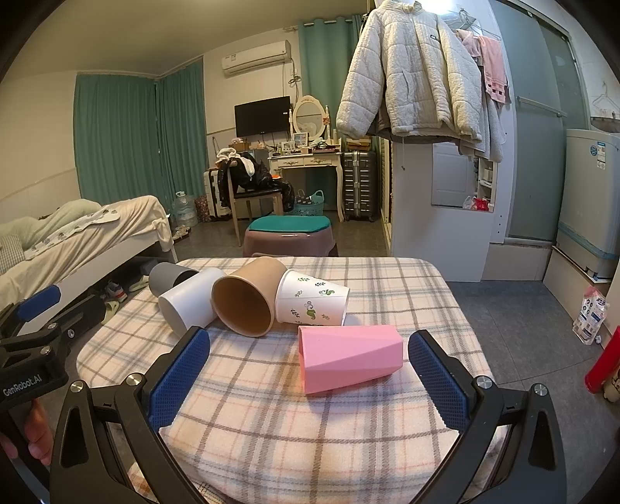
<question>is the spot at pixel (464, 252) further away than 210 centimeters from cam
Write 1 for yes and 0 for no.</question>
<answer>0</answer>
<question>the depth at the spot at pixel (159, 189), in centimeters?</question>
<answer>312.2 centimeters</answer>
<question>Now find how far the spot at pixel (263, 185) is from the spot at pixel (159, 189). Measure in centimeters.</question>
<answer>243.2 centimeters</answer>
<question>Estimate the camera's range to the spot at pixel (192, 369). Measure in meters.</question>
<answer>0.085 meters</answer>
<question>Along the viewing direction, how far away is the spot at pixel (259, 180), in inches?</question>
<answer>72.1 inches</answer>
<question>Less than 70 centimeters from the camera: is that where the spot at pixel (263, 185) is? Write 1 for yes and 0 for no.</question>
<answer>0</answer>
